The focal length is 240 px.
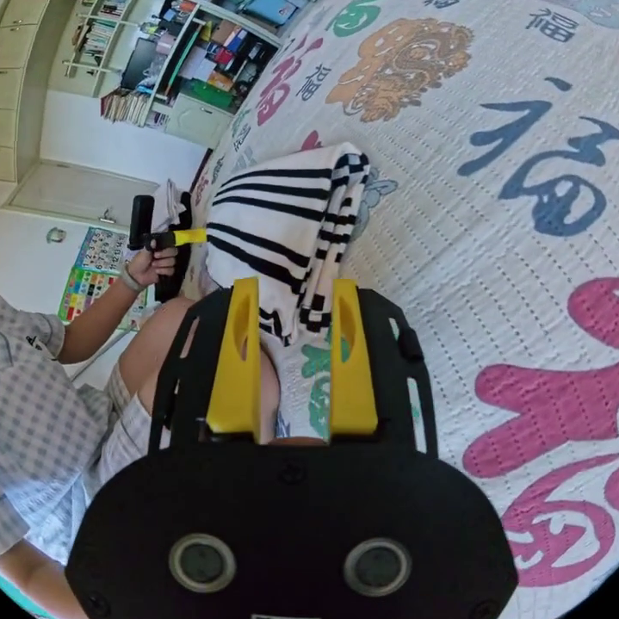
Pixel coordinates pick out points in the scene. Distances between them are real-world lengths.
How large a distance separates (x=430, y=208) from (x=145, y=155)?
2920 mm

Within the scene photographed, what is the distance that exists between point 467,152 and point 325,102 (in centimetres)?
19.9

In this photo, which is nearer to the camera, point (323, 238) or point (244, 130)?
point (323, 238)

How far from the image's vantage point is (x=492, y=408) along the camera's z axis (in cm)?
9.8

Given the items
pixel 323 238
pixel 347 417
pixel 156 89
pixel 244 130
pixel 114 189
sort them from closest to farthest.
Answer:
1. pixel 347 417
2. pixel 323 238
3. pixel 244 130
4. pixel 156 89
5. pixel 114 189

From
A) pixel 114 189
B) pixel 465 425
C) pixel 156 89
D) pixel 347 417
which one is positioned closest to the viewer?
pixel 347 417

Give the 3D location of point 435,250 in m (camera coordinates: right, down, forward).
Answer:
(0.075, -0.034, 0.129)

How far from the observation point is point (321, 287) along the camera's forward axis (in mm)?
188

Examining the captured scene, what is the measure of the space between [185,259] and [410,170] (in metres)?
0.608

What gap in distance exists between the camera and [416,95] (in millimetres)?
134

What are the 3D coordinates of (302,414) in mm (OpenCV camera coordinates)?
(-5, 91, 200)

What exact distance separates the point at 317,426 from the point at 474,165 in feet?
0.707

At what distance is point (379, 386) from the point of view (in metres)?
0.072

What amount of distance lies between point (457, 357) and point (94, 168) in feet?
10.565

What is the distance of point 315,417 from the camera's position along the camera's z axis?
7.42 inches

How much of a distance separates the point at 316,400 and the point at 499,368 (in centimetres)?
13.5

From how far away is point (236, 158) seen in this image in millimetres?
409

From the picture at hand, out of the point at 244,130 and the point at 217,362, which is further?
the point at 244,130

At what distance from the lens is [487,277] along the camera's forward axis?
4.19 inches

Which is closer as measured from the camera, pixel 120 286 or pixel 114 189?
pixel 120 286

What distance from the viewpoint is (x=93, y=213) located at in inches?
59.57

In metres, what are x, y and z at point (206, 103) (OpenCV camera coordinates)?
(-0.783, -1.559, 1.315)

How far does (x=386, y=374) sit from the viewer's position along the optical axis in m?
0.075
